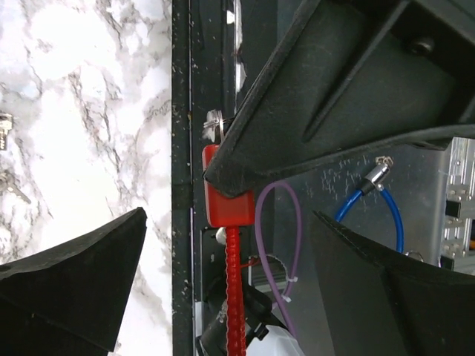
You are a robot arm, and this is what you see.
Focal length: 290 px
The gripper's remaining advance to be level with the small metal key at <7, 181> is 0.13m.
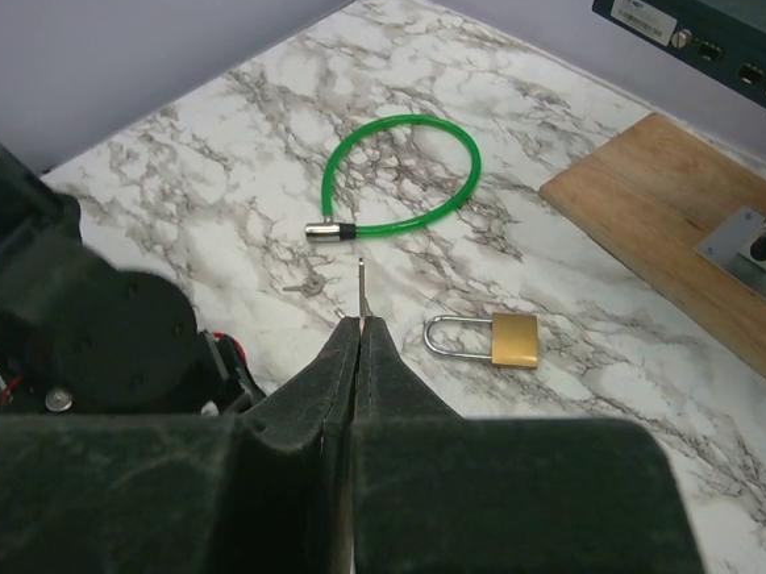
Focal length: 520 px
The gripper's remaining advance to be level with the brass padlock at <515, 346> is 0.18m.
